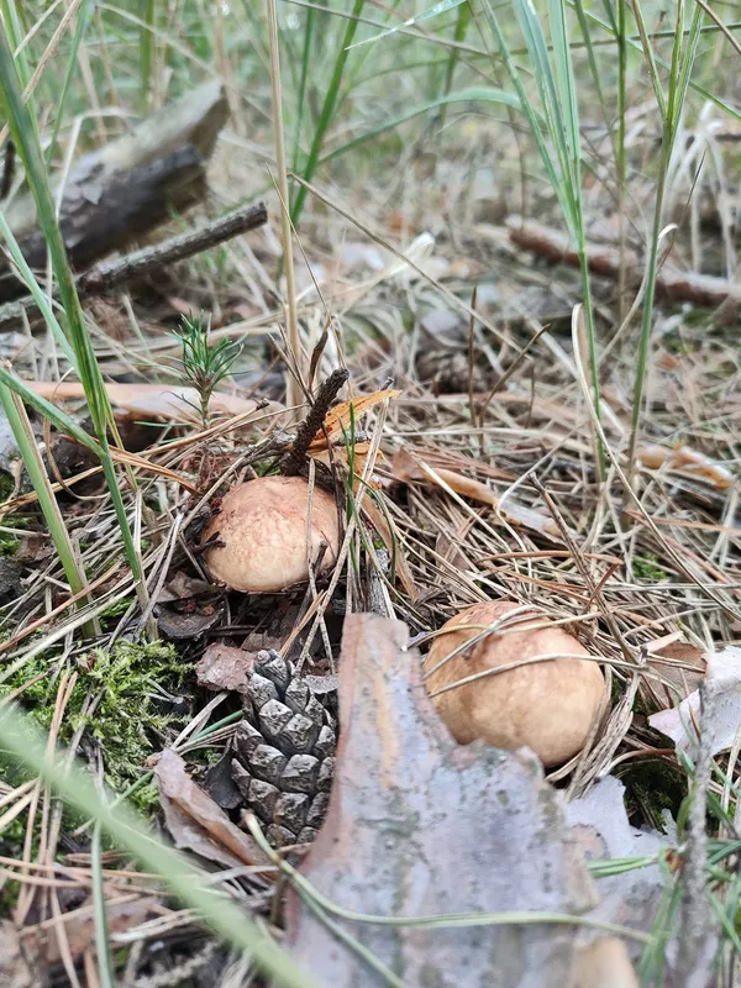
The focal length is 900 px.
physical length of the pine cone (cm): 4.6
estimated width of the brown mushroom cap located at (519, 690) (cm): 4.3
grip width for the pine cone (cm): 2.5
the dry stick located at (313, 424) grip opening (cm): 0.5
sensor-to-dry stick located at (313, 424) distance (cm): 25.6
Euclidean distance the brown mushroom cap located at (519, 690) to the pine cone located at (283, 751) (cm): 5.8
